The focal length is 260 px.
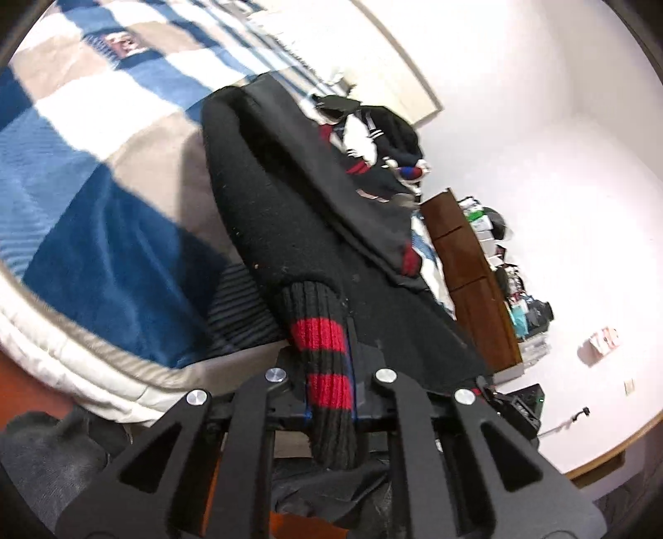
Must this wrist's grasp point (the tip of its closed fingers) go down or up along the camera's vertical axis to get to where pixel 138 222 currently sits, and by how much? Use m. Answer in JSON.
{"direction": "up", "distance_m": 0.072}

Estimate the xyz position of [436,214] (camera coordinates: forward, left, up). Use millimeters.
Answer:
(1596, -707, 363)

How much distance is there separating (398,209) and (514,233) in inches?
56.16

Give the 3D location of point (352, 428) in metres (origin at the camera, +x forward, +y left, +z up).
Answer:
(0.070, -0.007, -0.051)

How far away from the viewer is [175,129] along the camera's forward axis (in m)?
0.24

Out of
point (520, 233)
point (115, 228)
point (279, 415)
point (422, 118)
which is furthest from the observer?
point (422, 118)

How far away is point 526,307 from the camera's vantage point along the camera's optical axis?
3.608ft

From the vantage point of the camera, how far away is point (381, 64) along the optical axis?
1381 millimetres

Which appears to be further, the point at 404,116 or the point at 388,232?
the point at 404,116

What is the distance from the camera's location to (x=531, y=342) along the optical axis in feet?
3.17

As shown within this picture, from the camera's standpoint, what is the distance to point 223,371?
15.3 cm

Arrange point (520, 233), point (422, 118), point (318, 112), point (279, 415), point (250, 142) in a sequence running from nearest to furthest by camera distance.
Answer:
1. point (279, 415)
2. point (250, 142)
3. point (318, 112)
4. point (520, 233)
5. point (422, 118)

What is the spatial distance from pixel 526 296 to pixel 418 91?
163.8 centimetres

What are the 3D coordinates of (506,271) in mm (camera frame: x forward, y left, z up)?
(1131, -929, -19)

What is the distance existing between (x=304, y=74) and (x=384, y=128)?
540 mm

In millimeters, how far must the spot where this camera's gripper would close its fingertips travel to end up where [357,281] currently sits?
244

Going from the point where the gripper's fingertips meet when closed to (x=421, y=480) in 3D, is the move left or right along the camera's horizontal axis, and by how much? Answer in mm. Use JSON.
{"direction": "right", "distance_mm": 21}

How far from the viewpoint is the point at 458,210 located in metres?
1.48

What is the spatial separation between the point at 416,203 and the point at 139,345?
1.03 meters

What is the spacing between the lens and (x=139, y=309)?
5.63 inches

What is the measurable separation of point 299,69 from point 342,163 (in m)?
0.86

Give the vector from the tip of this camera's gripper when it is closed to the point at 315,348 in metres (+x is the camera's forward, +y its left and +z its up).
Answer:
(-0.045, 0.005, 0.007)

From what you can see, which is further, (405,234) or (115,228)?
(405,234)

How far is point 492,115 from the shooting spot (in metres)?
1.59

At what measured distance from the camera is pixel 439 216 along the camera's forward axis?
1.57m

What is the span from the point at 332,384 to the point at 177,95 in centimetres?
42.2

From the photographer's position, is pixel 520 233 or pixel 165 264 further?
pixel 520 233
